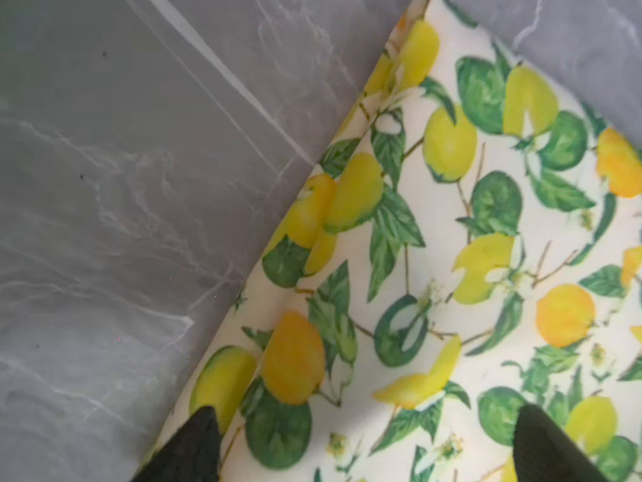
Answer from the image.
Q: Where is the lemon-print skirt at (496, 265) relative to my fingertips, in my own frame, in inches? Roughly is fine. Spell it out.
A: two inches right, zero inches up, two inches forward
